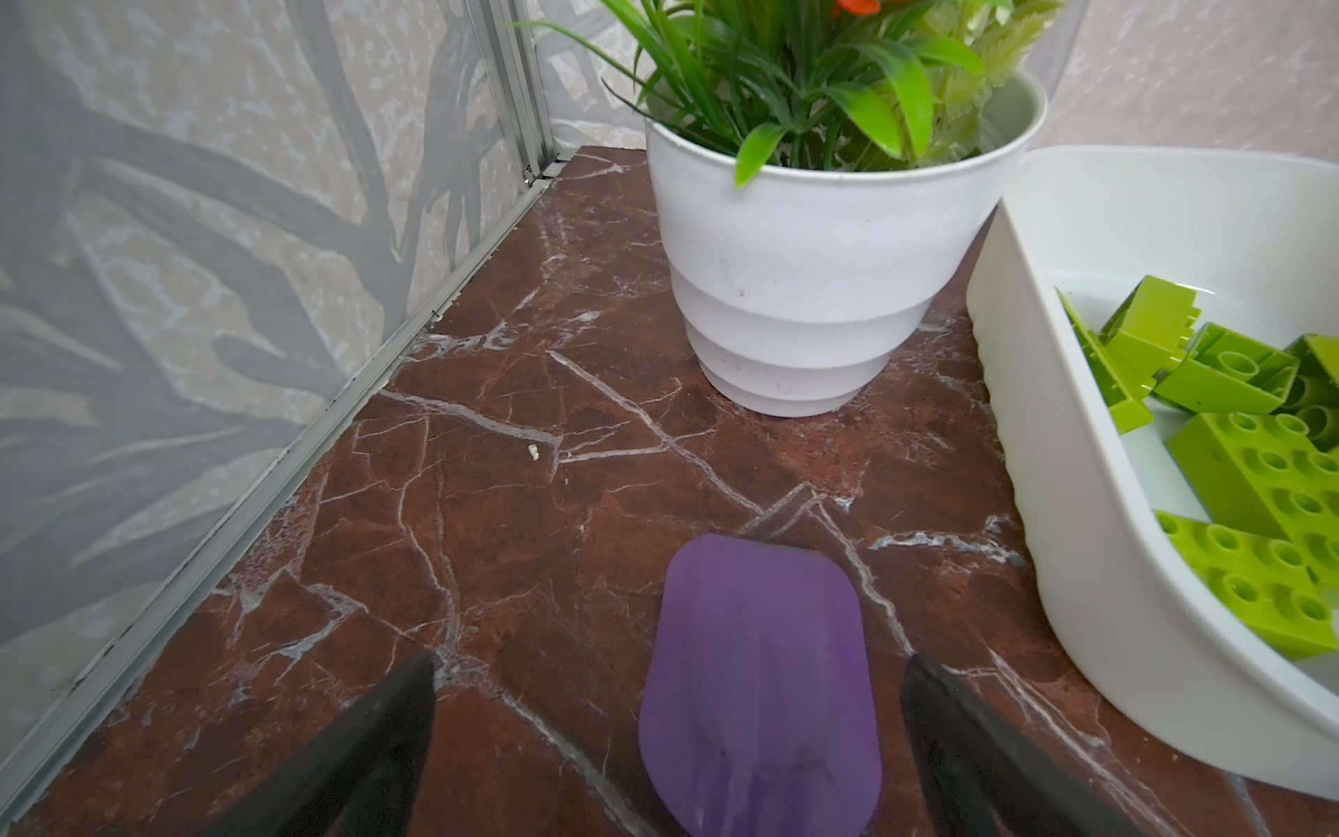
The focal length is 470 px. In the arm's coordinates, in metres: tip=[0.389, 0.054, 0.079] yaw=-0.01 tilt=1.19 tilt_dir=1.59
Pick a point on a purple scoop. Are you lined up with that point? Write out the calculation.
Purple scoop: at (760, 736)
Going straight down, the gripper lands at: (673, 735)
Offset right in the picture ≈ 0.024 m
Offset up in the picture ≈ -0.002 m
Picture right, in the arm's axes = (cos(yaw), sin(yaw)) = (cos(-0.01), sin(-0.01)) = (1.000, -0.010)
Picture up, in the arm's axes = (-sin(yaw), cos(yaw)) = (0.010, 1.000)
Move = offset right * picture right + offset up * picture up = 0.024 * (1.000, -0.010) + (-0.002) * (0.010, 1.000) = (0.024, -0.002) m
Goal = tip + move = (0.389, 0.054) + (0.024, -0.002) = (0.413, 0.052) m
Length of the move = sqrt(0.024^2 + (-0.002)^2) = 0.024 m
Lined up (within 0.02 m)? 0.024 >= 0.02, so no
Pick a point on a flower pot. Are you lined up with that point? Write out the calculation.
Flower pot: at (811, 259)
Going straight down, the gripper lands at: (673, 735)
Offset right in the picture ≈ 0.046 m
Offset up in the picture ≈ 0.099 m
Picture right, in the arm's axes = (cos(yaw), sin(yaw)) = (cos(-0.01), sin(-0.01)) = (1.000, -0.010)
Picture up, in the arm's axes = (-sin(yaw), cos(yaw)) = (0.010, 1.000)
Move = offset right * picture right + offset up * picture up = 0.046 * (1.000, -0.010) + 0.099 * (0.010, 1.000) = (0.047, 0.099) m
Goal = tip + move = (0.389, 0.054) + (0.047, 0.099) = (0.436, 0.153) m
Length of the move = sqrt(0.047^2 + 0.099^2) = 0.110 m
Lined up (within 0.02 m)? 0.110 >= 0.02, so no
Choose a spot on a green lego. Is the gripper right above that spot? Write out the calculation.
Green lego: at (1146, 335)
Going straight down, the gripper lands at: (673, 735)
Offset right in the picture ≈ 0.199 m
Offset up in the picture ≈ 0.126 m
Picture right, in the arm's axes = (cos(yaw), sin(yaw)) = (cos(-0.01), sin(-0.01)) = (1.000, -0.010)
Picture up, in the arm's axes = (-sin(yaw), cos(yaw)) = (0.010, 1.000)
Move = offset right * picture right + offset up * picture up = 0.199 * (1.000, -0.010) + 0.126 * (0.010, 1.000) = (0.200, 0.124) m
Goal = tip + move = (0.389, 0.054) + (0.200, 0.124) = (0.589, 0.178) m
Length of the move = sqrt(0.200^2 + 0.124^2) = 0.235 m
Lined up (within 0.02 m)? 0.235 >= 0.02, so no
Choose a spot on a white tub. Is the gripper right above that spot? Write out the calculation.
White tub: at (1224, 222)
Going straight down, the gripper lands at: (673, 735)
Offset right in the picture ≈ 0.275 m
Offset up in the picture ≈ 0.192 m
Picture right, in the arm's axes = (cos(yaw), sin(yaw)) = (cos(-0.01), sin(-0.01)) = (1.000, -0.010)
Picture up, in the arm's axes = (-sin(yaw), cos(yaw)) = (0.010, 1.000)
Move = offset right * picture right + offset up * picture up = 0.275 * (1.000, -0.010) + 0.192 * (0.010, 1.000) = (0.277, 0.189) m
Goal = tip + move = (0.389, 0.054) + (0.277, 0.189) = (0.666, 0.243) m
Length of the move = sqrt(0.277^2 + 0.189^2) = 0.335 m
Lined up (within 0.02 m)? 0.335 >= 0.02, so no
